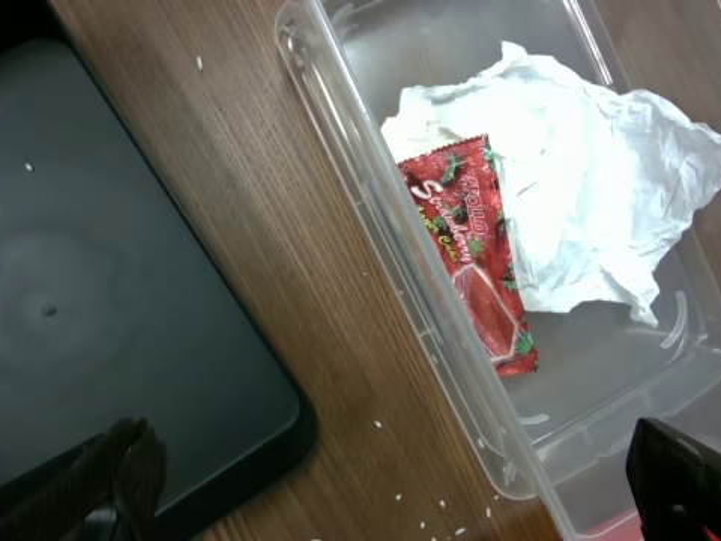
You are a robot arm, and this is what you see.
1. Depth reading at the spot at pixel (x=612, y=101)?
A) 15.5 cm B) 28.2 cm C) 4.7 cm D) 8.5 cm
B
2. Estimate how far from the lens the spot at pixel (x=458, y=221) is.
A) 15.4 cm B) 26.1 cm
B
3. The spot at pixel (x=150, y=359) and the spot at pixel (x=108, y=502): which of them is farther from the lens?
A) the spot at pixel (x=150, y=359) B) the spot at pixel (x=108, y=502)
A
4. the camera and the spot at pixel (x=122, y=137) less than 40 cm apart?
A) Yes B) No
A
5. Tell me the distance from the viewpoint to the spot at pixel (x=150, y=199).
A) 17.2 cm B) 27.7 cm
B
